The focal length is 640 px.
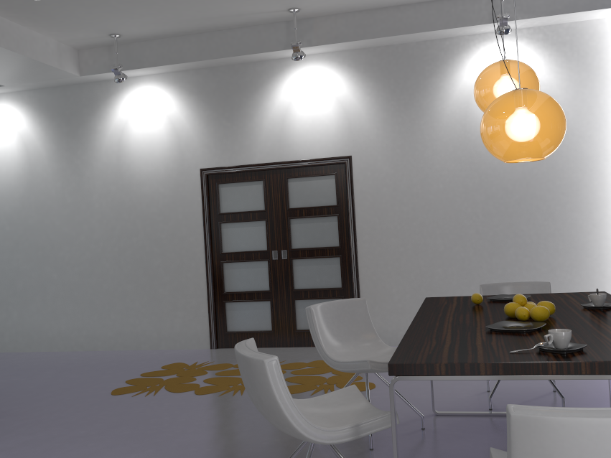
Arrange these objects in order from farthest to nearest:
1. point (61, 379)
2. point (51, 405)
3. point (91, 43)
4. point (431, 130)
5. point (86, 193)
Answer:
point (86, 193), point (91, 43), point (431, 130), point (61, 379), point (51, 405)

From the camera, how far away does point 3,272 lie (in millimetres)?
7970

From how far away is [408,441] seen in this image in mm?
3757

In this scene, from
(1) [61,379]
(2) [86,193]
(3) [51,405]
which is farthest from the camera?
(2) [86,193]

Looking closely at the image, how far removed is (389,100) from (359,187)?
0.98 m

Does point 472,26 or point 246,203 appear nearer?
point 472,26

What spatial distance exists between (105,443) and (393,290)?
3521 millimetres

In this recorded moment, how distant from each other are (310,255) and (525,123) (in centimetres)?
456

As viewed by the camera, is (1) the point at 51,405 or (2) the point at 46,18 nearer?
(1) the point at 51,405

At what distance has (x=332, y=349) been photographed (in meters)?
4.00

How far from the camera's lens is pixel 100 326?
7.64m

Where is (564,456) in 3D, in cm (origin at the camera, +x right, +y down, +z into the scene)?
(63, 55, 154)

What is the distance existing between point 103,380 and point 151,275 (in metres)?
1.73

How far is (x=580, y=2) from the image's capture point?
235 inches

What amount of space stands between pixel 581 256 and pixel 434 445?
11.3 ft

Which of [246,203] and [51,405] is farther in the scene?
[246,203]

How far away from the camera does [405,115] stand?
671cm

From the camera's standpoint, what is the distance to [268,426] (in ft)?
13.9

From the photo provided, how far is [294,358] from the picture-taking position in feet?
21.1

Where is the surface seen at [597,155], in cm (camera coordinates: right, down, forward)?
(289, -73, 624)

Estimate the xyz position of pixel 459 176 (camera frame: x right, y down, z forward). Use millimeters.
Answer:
(1603, -540, 6571)

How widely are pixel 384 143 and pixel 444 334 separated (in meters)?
4.20

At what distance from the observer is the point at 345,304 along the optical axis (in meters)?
4.26
